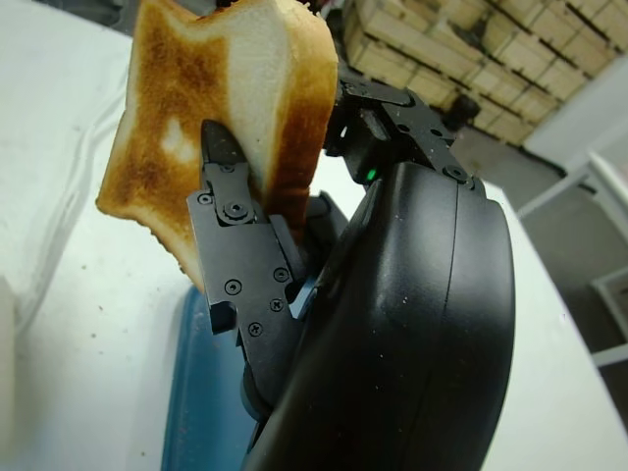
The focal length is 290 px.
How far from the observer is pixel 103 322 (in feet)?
0.61

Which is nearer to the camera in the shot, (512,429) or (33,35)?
(512,429)

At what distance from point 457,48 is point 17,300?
2.85 m

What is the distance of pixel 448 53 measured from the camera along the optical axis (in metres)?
2.25

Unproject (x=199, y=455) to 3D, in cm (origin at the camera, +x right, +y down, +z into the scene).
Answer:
(-5.9, 12.7, 16.5)

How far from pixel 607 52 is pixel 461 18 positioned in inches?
51.00

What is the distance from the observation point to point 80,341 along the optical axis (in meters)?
0.17

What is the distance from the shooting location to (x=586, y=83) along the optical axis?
2.46 meters

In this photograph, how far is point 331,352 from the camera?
0.176 ft

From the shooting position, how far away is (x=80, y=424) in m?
0.15

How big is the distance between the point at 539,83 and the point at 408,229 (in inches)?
133.53

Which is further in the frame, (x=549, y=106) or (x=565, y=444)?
(x=549, y=106)

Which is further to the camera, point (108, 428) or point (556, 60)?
point (556, 60)

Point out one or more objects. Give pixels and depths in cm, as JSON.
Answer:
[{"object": "blue flat tray", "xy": [201, 413], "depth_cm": 17.6}, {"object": "white table", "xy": [89, 325], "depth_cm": 18.2}]

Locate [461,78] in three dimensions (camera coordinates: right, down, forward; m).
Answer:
(1.310, -1.255, 2.430)

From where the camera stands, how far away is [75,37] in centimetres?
32.8

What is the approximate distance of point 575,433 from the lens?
0.29 meters

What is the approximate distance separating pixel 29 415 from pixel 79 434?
27mm
